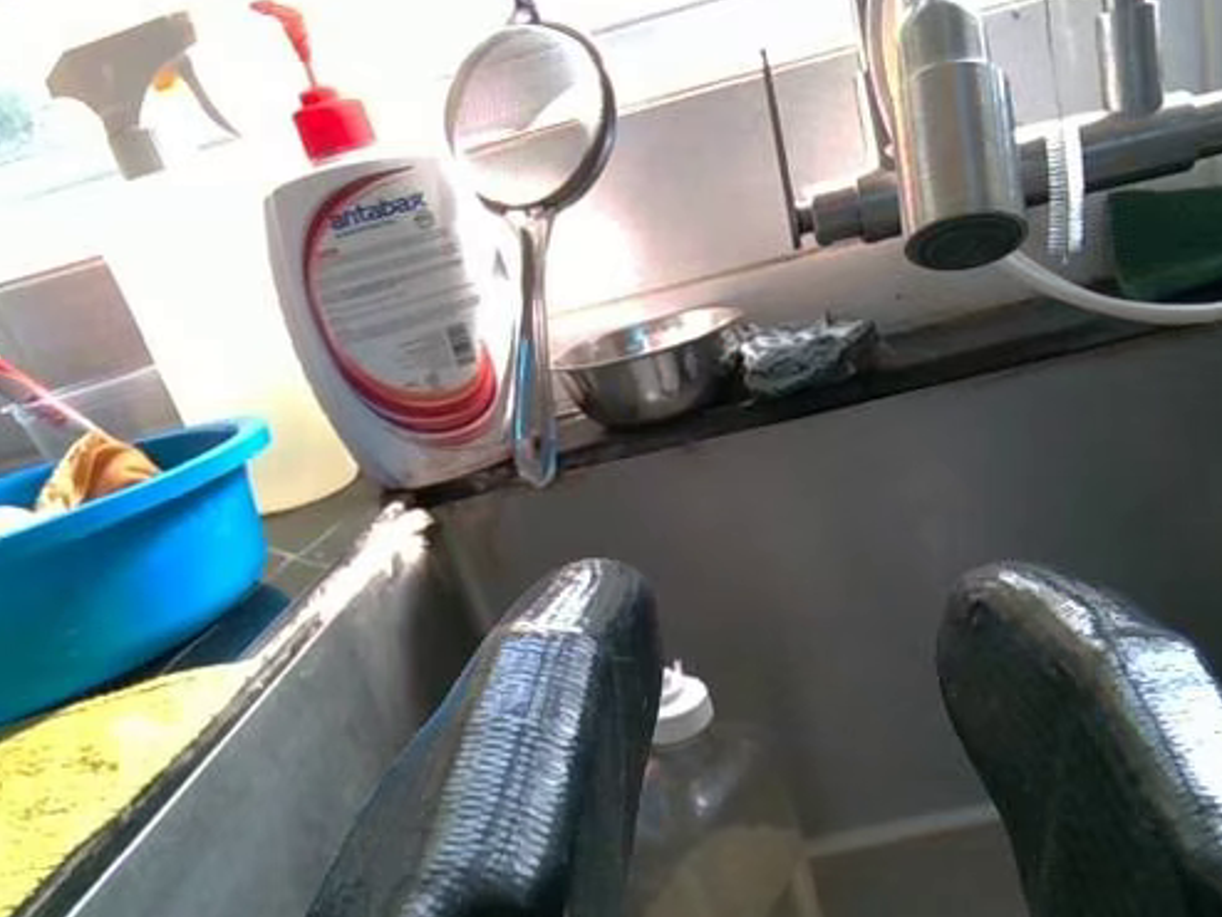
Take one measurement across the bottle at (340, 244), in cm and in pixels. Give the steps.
True size: about 8.0 cm
Endpoints: (270, 264), (459, 212)
Apparent size = sqrt((459 - 270)^2 + (264 - 212)^2) = 196 px
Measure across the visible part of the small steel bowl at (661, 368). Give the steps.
True size: about 6.8 cm
Endpoints: (573, 396), (725, 349)
Apparent size = sqrt((725 - 573)^2 + (396 - 349)^2) = 159 px
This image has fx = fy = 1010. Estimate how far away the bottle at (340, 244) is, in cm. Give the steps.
Depth = focal length * true size / apparent size = 1010 * 8.0 / 196 = 41.2 cm
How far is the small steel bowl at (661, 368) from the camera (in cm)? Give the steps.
Depth = focal length * true size / apparent size = 1010 * 6.8 / 159 = 43.2 cm
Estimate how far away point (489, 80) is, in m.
0.436
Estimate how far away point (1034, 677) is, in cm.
8.0
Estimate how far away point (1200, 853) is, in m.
0.058
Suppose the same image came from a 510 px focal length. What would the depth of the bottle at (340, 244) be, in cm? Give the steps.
Depth = focal length * true size / apparent size = 510 * 8.0 / 196 = 20.8 cm
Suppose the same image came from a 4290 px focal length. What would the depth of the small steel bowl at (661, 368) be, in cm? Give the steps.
Depth = focal length * true size / apparent size = 4290 * 6.8 / 159 = 183.5 cm
